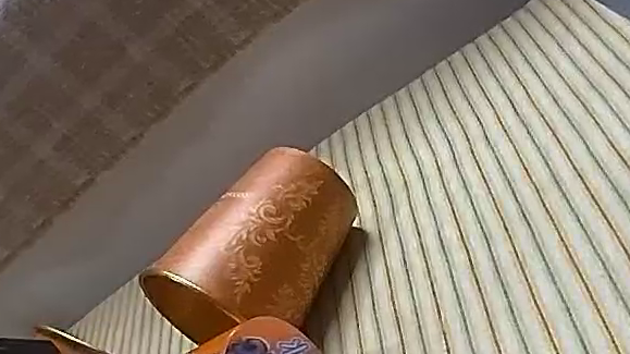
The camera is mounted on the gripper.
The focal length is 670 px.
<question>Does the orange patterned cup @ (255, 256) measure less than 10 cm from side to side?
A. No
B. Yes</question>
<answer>B</answer>
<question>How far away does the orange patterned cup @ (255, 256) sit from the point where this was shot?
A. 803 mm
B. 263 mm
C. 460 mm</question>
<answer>B</answer>
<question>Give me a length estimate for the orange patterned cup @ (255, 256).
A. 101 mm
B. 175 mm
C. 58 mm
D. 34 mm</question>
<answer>A</answer>
